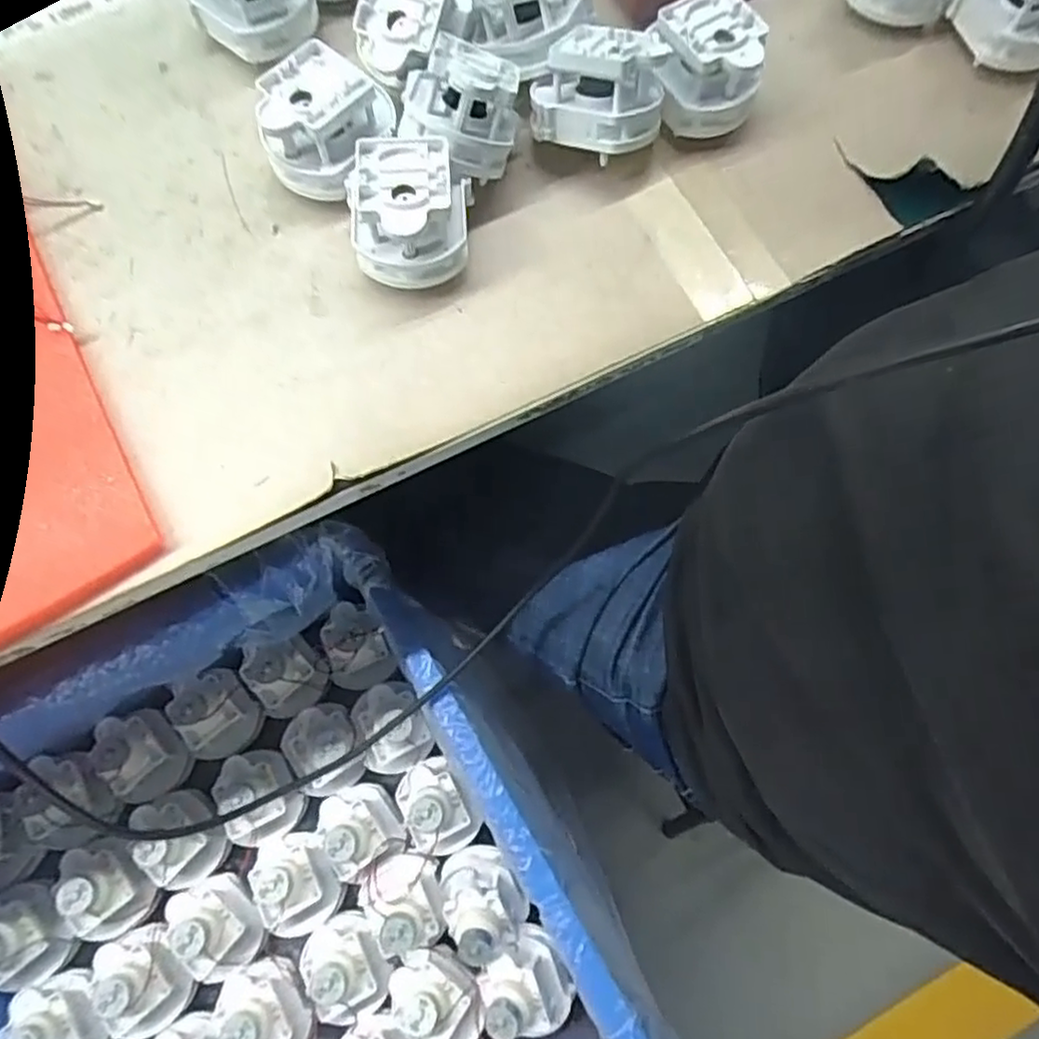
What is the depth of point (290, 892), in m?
0.49
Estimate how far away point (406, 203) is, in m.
0.32
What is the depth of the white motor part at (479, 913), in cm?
51.0
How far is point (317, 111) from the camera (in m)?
0.33
